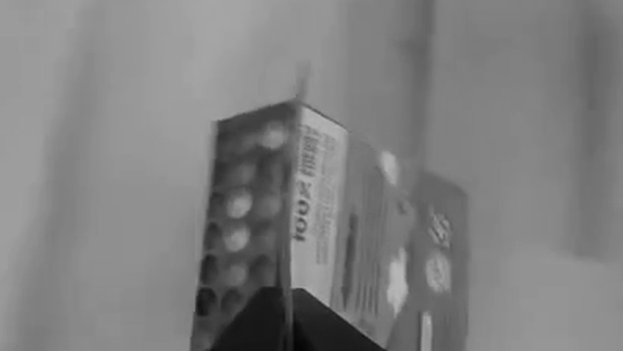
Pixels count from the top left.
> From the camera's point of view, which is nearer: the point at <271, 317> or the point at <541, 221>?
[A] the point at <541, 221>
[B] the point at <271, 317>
B
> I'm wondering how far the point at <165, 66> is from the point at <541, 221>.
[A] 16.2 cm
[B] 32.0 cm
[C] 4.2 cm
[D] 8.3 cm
A
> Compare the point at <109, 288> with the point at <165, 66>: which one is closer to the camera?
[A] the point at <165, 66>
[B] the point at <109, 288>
B
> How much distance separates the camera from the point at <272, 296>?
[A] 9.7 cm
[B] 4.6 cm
A
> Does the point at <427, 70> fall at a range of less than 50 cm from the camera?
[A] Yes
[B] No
A
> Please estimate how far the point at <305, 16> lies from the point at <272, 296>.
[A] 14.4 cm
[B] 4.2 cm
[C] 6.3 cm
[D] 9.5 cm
A
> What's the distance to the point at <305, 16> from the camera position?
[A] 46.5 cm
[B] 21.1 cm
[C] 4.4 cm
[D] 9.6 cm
B
